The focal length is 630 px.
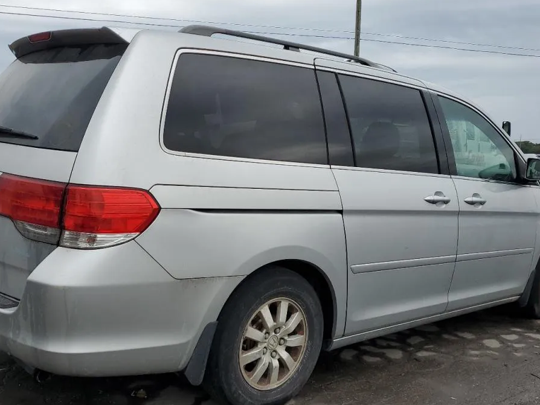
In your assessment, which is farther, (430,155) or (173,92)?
(430,155)

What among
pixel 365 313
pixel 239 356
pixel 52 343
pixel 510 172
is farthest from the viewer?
pixel 510 172

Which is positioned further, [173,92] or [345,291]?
[345,291]

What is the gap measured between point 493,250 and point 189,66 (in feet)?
8.94

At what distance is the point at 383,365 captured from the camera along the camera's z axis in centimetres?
402

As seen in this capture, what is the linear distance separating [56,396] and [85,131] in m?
1.47

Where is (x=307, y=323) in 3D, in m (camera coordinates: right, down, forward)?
(0.19, 0.64, 3.28)

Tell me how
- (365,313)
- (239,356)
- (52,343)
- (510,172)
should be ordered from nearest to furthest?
(52,343), (239,356), (365,313), (510,172)

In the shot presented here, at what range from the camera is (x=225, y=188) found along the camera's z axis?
283 cm

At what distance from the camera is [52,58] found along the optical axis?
3193 millimetres

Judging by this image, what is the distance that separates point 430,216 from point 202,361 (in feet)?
5.94

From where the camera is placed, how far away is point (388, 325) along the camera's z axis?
3773 millimetres

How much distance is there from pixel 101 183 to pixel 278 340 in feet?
4.06

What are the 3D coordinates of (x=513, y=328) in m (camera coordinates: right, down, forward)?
(1.97, 1.02, 5.12)

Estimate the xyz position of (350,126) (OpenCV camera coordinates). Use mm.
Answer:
(448, -425, 3577)

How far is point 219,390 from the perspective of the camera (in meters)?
2.94

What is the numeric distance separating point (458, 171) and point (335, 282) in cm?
146

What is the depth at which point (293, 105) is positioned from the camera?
3329 mm

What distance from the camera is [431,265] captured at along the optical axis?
3970 millimetres

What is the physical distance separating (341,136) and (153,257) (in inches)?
55.1

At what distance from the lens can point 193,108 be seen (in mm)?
2882

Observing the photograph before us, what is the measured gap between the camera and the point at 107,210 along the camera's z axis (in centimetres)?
250

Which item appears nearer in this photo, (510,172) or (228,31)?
(228,31)
